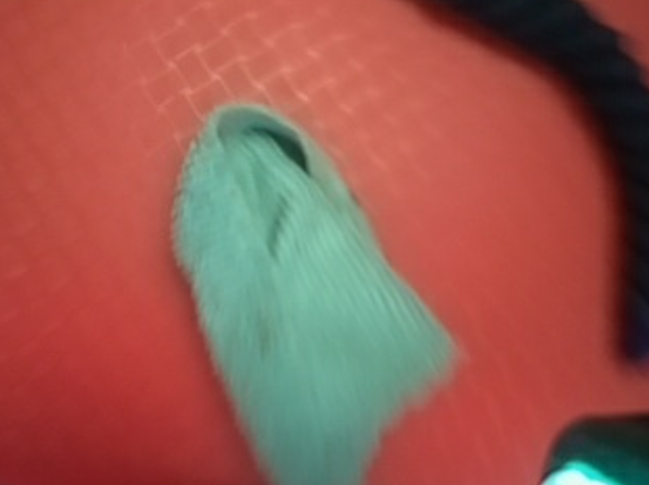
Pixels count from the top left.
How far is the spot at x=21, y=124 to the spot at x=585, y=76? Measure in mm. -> 145 millimeters
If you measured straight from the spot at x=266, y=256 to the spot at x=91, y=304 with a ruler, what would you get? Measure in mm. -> 51 millimeters
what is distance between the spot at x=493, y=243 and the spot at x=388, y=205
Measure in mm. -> 30 millimeters
